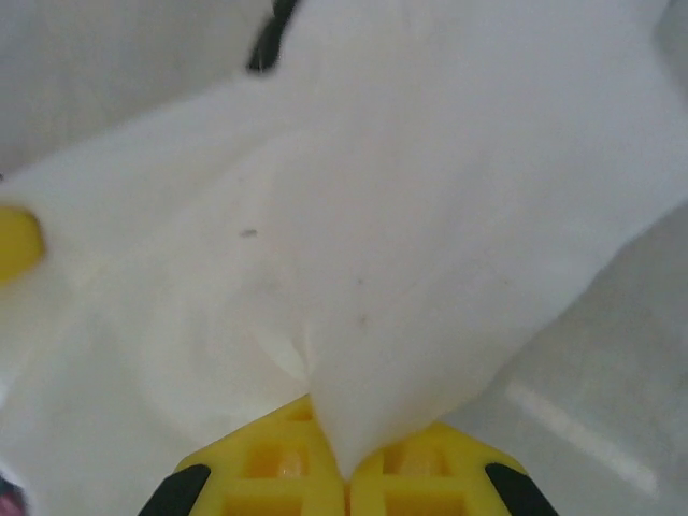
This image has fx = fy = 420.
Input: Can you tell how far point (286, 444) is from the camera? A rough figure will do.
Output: 7 centimeters
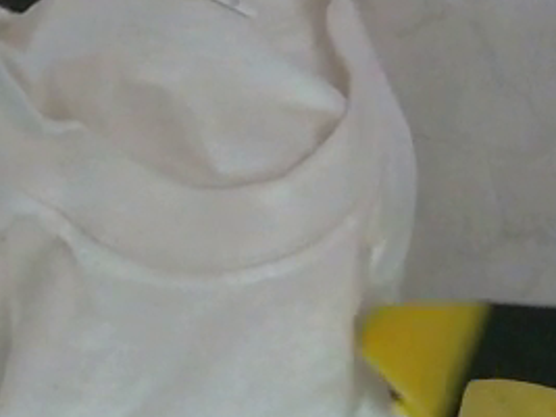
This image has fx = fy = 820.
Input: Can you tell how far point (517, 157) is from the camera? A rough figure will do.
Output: 43 centimeters
